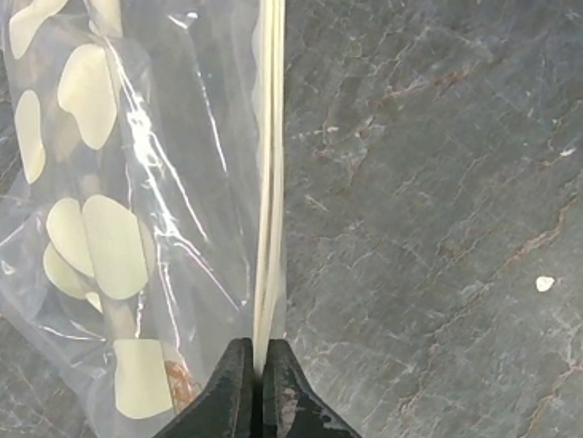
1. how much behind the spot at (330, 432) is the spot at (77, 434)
8.0 in
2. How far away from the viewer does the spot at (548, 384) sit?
10.0 in
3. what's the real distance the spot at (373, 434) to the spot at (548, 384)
3.0 in
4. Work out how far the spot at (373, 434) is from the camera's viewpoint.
10.4 in
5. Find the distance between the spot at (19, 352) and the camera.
11.9 in
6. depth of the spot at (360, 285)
10.8 in
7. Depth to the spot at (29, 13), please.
12.0 in
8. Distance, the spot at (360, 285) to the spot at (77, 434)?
6.1 in
